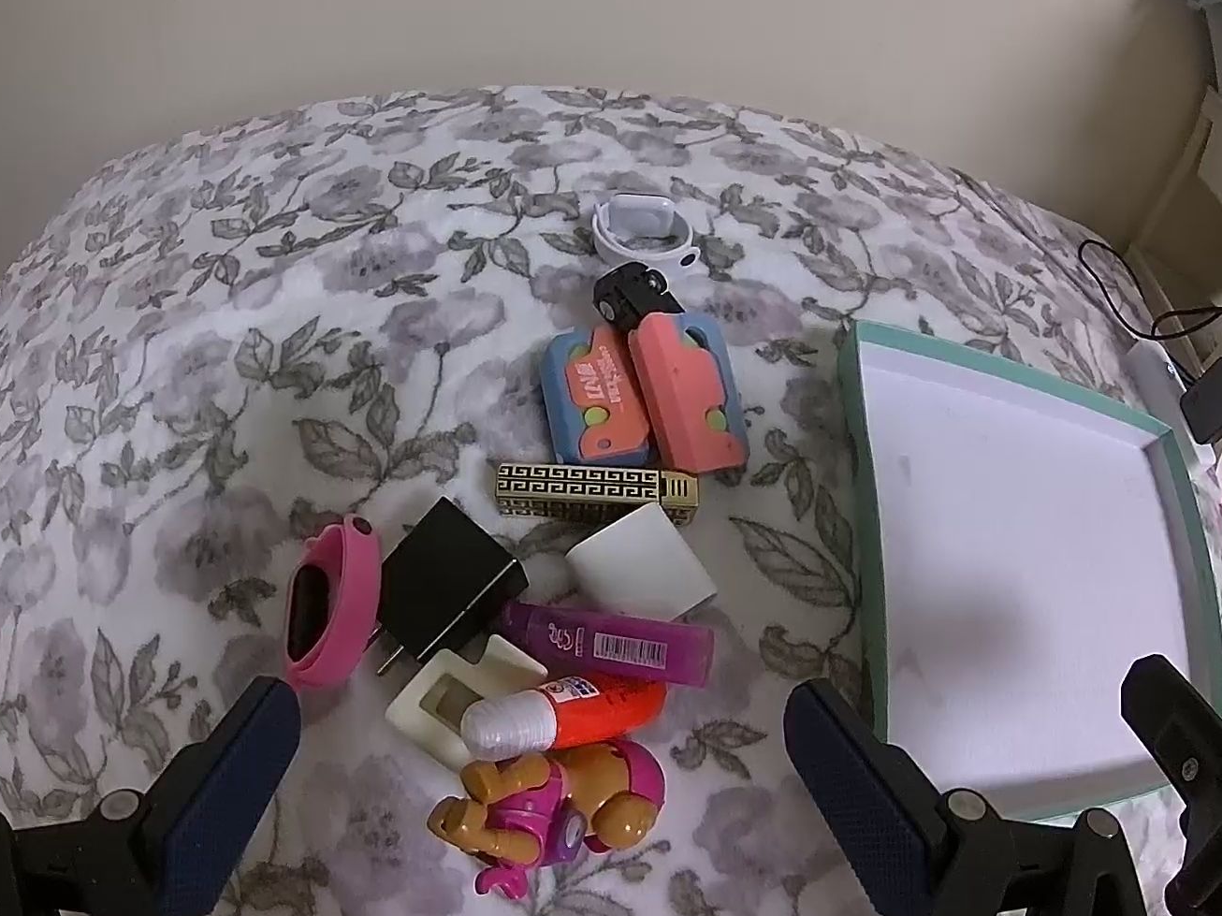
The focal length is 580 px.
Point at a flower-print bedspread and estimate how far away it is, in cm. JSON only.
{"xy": [272, 325], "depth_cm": 30.6}
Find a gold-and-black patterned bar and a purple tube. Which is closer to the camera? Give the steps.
Gold-and-black patterned bar: at (543, 489), depth: about 22.5 cm
Purple tube: at (569, 642), depth: about 19.5 cm
Compare the depths: 19.5 < 22.5
Closer to the camera: purple tube
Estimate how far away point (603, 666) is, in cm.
18.6
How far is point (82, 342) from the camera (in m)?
0.33
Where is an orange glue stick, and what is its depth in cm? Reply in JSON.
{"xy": [564, 714], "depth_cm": 16.5}
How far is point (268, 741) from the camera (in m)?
0.09
